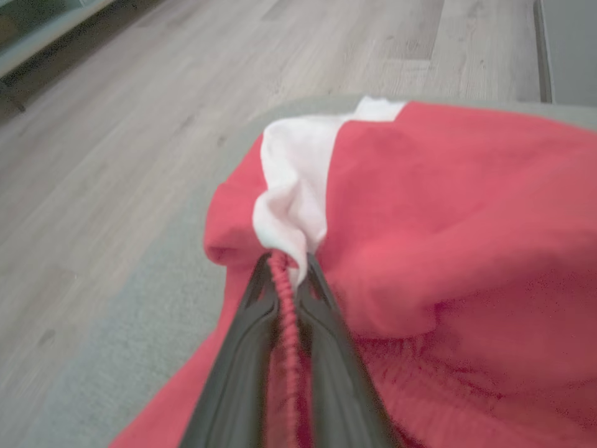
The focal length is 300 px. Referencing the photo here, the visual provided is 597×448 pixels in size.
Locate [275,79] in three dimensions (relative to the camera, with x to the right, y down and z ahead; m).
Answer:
(-0.075, -0.470, 1.006)

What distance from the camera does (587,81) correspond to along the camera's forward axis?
462 mm

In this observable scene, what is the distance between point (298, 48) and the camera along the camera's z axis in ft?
3.634

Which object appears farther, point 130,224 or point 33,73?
point 33,73

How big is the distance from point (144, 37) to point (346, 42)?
3.275 ft

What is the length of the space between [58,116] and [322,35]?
1042mm

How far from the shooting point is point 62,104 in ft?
3.807

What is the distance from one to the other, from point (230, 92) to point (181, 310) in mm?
981

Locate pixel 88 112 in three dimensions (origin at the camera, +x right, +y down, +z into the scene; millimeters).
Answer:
(-771, -410, 1084)

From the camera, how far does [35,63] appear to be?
1.499 metres

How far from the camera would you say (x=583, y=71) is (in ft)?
1.589

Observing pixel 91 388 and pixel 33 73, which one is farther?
pixel 33 73

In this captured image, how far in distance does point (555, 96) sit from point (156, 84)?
1.185m

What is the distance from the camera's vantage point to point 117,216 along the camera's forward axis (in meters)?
0.741

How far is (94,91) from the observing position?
118.0cm

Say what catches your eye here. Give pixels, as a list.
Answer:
- garment (480, 218)

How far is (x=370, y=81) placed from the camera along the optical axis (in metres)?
0.915

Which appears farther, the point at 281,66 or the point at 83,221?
the point at 281,66
